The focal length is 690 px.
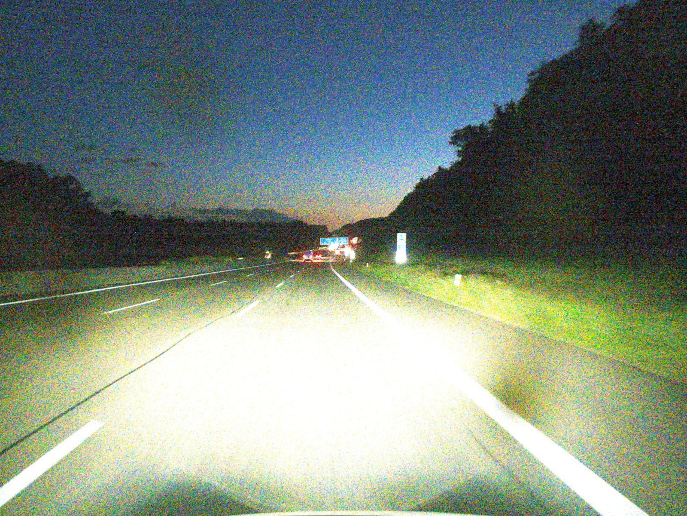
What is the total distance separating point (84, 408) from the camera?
22.9 feet

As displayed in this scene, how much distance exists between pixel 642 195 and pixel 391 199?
106 ft

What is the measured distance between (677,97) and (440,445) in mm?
26162

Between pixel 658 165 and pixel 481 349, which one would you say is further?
pixel 658 165

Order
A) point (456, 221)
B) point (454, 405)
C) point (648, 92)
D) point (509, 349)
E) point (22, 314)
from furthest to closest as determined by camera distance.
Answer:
point (456, 221) > point (648, 92) > point (22, 314) > point (509, 349) > point (454, 405)

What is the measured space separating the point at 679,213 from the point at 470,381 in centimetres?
1344

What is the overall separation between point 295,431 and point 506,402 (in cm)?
264

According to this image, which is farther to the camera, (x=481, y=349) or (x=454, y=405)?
(x=481, y=349)

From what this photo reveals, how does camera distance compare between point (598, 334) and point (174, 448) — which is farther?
point (598, 334)

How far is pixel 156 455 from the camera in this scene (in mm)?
5442

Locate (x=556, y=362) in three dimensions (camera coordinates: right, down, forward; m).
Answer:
(3.29, 1.54, 10.76)

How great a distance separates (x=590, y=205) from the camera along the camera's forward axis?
28.8 metres

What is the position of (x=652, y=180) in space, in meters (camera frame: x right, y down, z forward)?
(12.95, -3.07, 29.25)

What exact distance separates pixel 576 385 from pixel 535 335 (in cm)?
588

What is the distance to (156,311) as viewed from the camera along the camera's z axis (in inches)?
768

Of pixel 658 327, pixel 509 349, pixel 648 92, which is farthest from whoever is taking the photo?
pixel 648 92

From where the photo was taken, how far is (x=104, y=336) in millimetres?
13424

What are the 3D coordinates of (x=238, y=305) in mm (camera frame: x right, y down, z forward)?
(-3502, 1499, 22940)

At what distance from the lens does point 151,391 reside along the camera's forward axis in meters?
7.96

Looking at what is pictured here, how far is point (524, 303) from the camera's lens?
17875 millimetres

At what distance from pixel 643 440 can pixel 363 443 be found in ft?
8.20

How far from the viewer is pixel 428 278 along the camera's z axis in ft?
112

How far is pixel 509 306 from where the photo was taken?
61.2 ft
